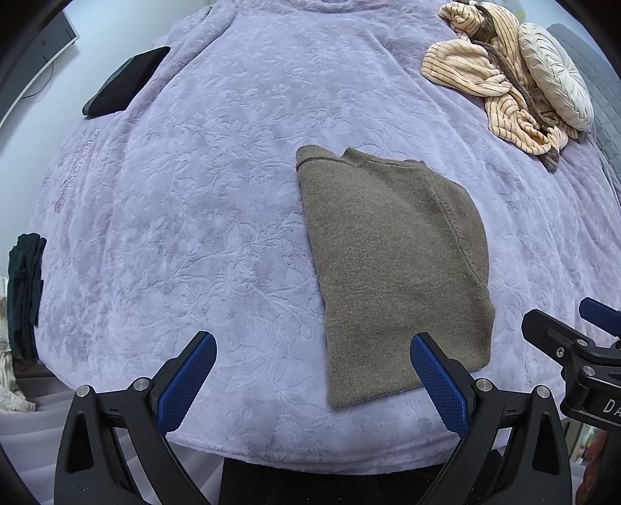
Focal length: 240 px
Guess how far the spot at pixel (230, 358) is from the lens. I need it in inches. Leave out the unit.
9.6
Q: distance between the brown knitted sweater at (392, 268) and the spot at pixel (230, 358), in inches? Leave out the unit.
7.9
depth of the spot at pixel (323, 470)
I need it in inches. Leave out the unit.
8.3
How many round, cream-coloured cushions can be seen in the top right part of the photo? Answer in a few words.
Just one cushion
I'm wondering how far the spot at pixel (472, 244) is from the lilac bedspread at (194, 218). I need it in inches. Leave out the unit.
13.8
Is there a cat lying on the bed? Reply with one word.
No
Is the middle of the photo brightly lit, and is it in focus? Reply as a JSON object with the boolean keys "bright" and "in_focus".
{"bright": true, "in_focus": true}
